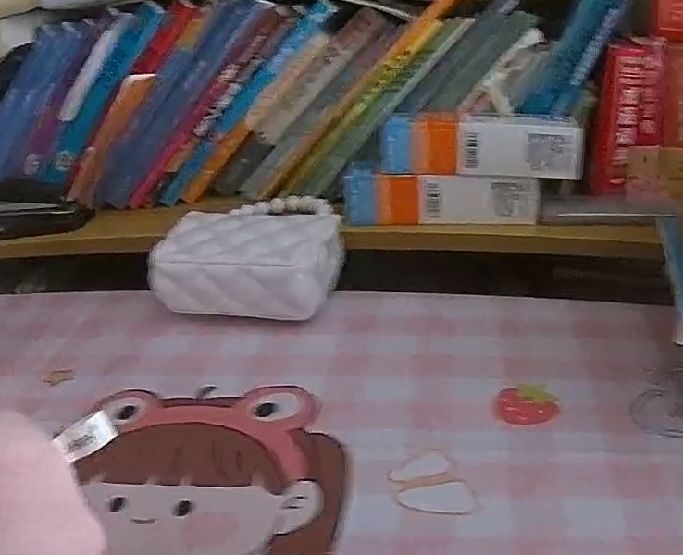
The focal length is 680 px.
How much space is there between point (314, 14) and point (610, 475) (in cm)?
40.6

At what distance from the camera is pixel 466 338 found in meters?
0.441

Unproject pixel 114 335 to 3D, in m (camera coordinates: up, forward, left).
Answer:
(-0.037, 0.486, 0.166)

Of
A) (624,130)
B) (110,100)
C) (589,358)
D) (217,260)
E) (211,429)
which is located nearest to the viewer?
(211,429)

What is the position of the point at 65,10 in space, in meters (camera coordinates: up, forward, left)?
(0.264, 0.594, 0.265)

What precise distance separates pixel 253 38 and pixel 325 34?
0.192 ft

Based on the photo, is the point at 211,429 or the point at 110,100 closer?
the point at 211,429

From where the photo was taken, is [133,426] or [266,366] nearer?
[133,426]

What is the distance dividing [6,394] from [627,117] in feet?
1.644

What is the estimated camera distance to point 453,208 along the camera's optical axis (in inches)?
20.30

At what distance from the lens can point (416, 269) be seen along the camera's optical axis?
54.2 centimetres

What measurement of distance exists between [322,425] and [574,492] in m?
0.139

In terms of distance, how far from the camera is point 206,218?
0.511 metres

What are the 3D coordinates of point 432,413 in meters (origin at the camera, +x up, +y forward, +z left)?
(-0.073, 0.369, -0.049)

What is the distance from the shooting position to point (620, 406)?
359mm

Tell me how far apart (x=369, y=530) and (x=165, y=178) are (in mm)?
419

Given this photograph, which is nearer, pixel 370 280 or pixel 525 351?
pixel 525 351

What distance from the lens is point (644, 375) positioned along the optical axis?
1.267 feet

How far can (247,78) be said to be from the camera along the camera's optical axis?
56.0 centimetres

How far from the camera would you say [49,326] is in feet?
1.688

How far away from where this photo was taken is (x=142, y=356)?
0.453m

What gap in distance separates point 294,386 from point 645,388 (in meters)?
0.208

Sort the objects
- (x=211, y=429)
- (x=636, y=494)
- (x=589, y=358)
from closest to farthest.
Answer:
(x=636, y=494), (x=211, y=429), (x=589, y=358)
